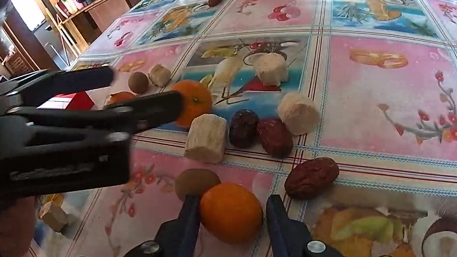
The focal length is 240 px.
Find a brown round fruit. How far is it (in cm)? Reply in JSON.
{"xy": [193, 182], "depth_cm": 13.2}
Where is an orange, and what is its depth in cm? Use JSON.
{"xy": [230, 210], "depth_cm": 10.6}
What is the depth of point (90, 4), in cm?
127.2
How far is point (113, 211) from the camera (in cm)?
15.9
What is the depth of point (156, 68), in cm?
22.5
